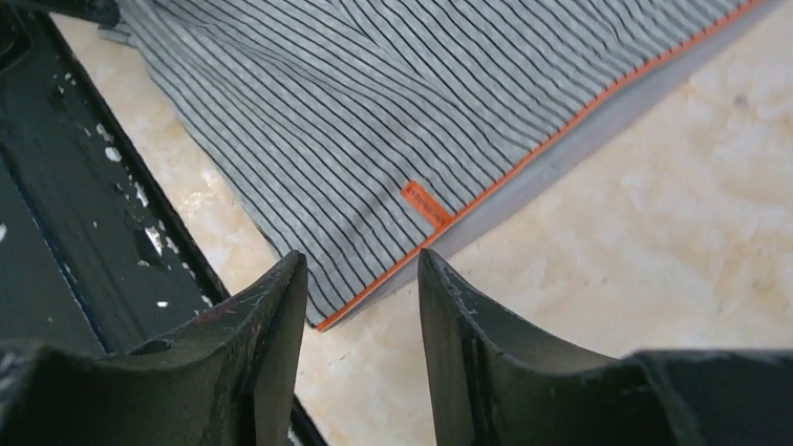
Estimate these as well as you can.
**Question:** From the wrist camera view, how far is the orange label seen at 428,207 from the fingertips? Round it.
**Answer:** Around 9 centimeters to the orange label seen at 428,207.

